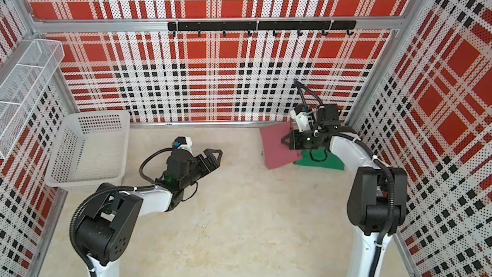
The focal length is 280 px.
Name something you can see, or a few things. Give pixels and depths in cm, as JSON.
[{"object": "white plastic laundry basket", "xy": [90, 148], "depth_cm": 115.9}]
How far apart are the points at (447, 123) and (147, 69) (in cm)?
96.7
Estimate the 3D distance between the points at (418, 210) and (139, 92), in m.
1.066
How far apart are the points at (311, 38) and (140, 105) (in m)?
0.720
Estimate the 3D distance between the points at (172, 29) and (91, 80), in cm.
40.9
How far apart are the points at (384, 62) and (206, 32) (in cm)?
63.6
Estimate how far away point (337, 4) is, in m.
0.881
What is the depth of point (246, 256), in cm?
87.6
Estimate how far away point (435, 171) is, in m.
0.818
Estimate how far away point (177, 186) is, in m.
0.780
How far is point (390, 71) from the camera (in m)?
1.015
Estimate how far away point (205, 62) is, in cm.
105.1
